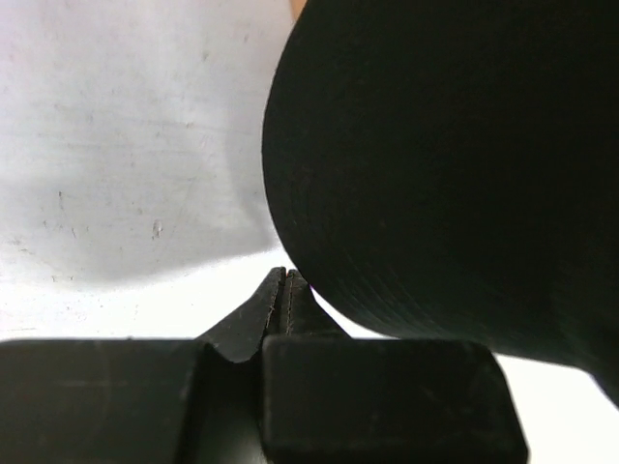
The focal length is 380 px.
Tell me how far it is between point x=72, y=226 and point x=147, y=148. Answer in centimetres. Use a full sentence.
In the real scene, point x=72, y=226 and point x=147, y=148 are separated by 4.0 centimetres, point to point.
How far is point x=147, y=148 from where the picture was taken (centimetres)? Use a full sentence.
From the look of it, point x=147, y=148 is 13.1 centimetres from the camera.
I wonder if point x=152, y=292 is further away from the camera than point x=171, y=137. Return a boolean.
true
Tell me if point x=72, y=226 is farther away than point x=512, y=431. Return a boolean.
true
what's the real distance point x=171, y=137 to point x=17, y=158
Answer in centimetres. Use a full sentence.
The segment joining point x=171, y=137 and point x=17, y=158 has a length of 4.8 centimetres.
